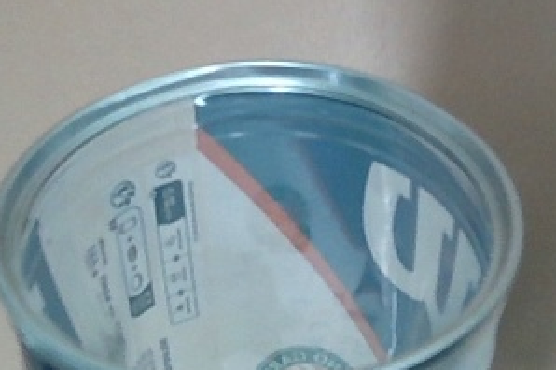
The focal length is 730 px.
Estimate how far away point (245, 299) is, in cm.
16.5
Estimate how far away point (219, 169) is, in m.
0.151
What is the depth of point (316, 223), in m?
0.155
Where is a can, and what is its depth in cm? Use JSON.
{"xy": [252, 260], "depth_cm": 16.1}
